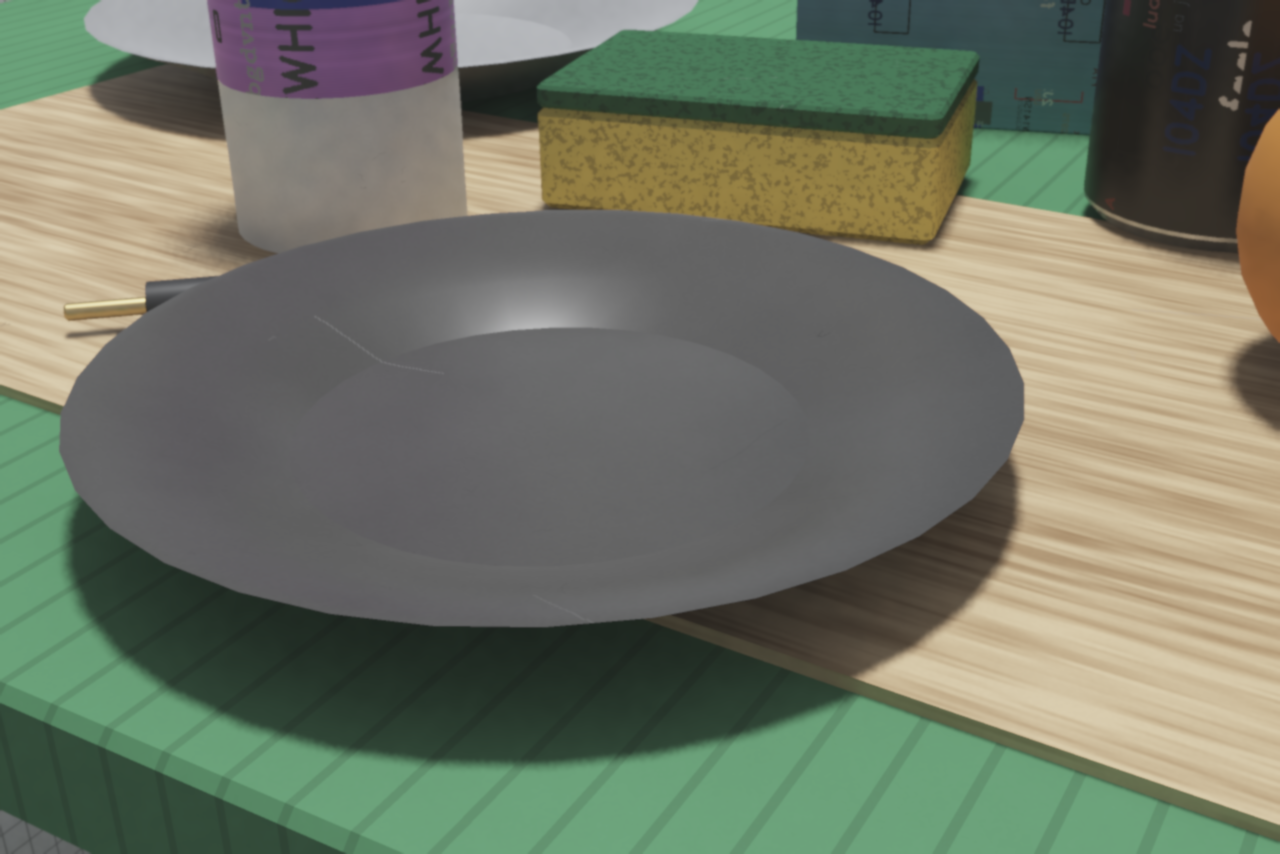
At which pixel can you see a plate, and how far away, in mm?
(541, 418), 294 mm

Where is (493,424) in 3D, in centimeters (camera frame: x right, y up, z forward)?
(-2.8, 0.0, 29.2)

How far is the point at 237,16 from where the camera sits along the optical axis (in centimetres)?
36.3

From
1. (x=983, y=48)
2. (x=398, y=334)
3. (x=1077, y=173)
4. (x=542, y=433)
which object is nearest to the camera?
(x=542, y=433)

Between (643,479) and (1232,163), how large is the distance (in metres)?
0.18

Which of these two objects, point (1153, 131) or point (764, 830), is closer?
point (764, 830)

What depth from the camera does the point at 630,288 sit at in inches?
13.34

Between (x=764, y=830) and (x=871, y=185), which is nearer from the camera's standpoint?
(x=764, y=830)

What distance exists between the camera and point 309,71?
36.3 cm

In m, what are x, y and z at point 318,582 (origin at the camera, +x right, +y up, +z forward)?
(-0.046, -0.022, 0.223)

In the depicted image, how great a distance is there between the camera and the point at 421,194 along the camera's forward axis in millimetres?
386

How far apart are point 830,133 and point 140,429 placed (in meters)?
0.19

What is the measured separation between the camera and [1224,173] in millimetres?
367

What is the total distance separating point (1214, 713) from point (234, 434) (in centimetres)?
17.1

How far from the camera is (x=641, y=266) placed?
343mm

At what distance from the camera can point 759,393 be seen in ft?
0.99

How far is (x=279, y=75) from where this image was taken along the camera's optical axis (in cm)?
36.4

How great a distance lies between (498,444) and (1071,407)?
0.11 m
